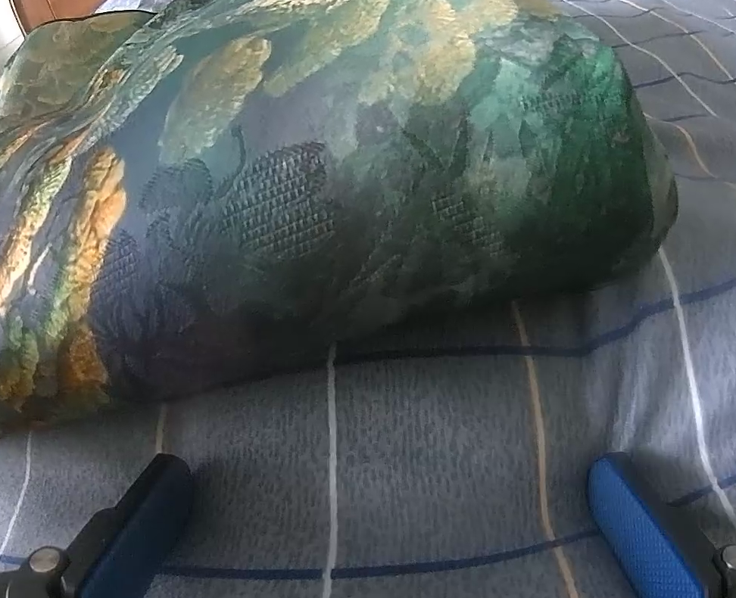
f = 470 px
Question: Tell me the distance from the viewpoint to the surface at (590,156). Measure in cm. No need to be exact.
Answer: 8 centimeters

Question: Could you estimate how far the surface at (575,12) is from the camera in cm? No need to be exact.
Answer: 26 centimeters

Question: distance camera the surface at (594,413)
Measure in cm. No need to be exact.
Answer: 10 centimeters

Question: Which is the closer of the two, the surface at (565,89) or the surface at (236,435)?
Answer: the surface at (565,89)

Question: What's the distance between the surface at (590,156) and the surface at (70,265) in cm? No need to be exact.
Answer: 11 centimeters

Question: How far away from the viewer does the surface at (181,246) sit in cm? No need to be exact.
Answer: 8 centimeters

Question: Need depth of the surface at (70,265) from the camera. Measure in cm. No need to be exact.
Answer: 8 centimeters

